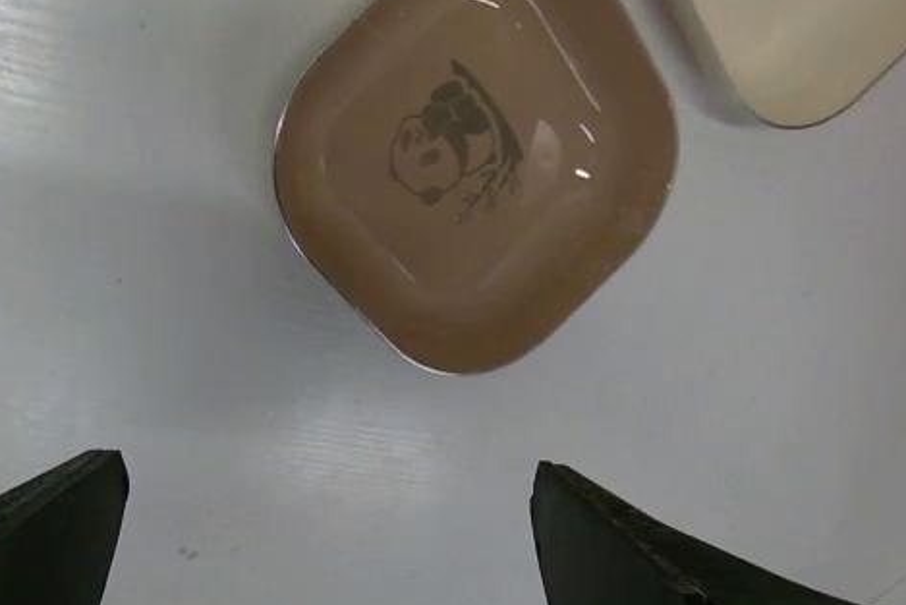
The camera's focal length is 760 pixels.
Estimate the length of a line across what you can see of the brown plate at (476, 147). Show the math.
Actual size ≈ 14.3 cm
Edge pixels: (340, 290), (622, 8)
Size in pixels = √((622 - 340)² + (290 - 8)²) = 399 px
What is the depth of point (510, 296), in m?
0.327
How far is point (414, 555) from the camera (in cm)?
37.7
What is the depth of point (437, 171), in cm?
30.4
